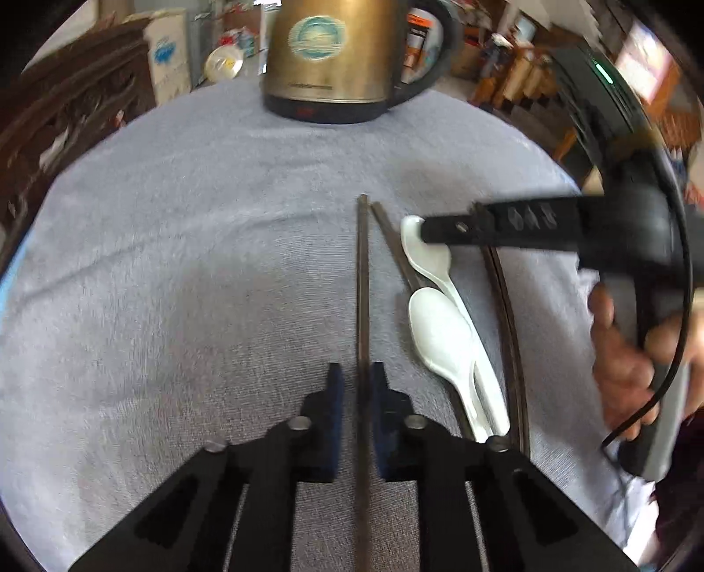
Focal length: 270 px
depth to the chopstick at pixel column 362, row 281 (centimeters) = 15.6
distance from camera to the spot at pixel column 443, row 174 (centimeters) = 22.7
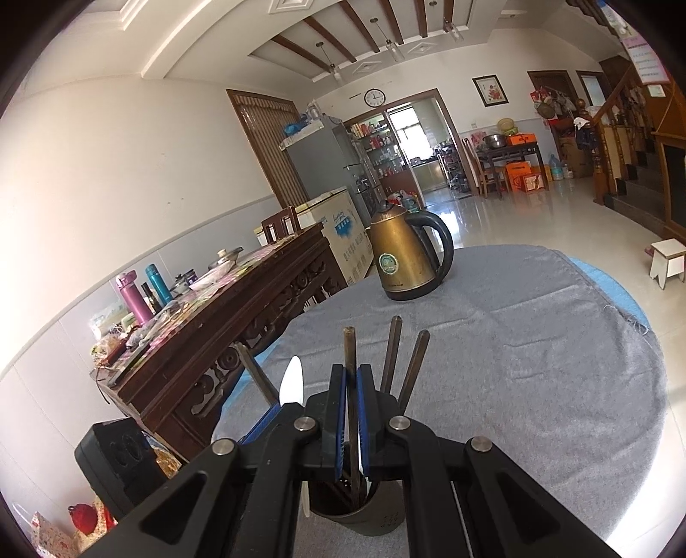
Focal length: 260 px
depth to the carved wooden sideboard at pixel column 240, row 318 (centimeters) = 65.8
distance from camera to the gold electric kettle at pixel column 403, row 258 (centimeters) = 58.8
